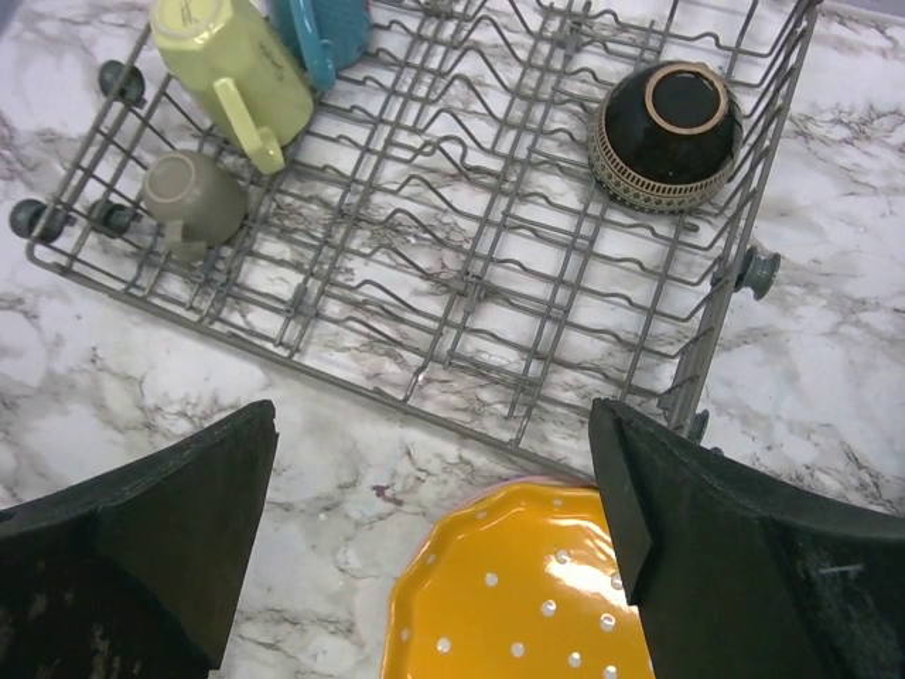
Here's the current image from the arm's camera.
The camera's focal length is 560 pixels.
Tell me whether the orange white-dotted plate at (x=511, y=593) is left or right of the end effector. Right.
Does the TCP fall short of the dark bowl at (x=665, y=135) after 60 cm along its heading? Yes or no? no
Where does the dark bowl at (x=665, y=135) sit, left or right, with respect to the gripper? For the dark bowl at (x=665, y=135), it's right.
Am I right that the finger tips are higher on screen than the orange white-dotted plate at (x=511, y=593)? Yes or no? Yes.
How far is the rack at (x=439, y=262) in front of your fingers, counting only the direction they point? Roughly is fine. 25 cm forward.
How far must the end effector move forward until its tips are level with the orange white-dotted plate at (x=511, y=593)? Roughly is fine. Roughly 2 cm.
